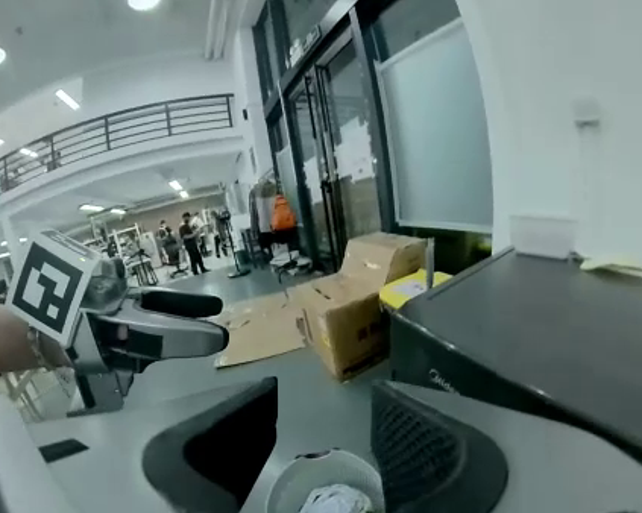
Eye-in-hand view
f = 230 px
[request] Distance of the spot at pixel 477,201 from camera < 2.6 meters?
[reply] Yes
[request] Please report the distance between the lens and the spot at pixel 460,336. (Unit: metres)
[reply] Depth: 0.21 meters.
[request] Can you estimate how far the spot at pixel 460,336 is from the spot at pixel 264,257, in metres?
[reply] Just about 4.19 meters.
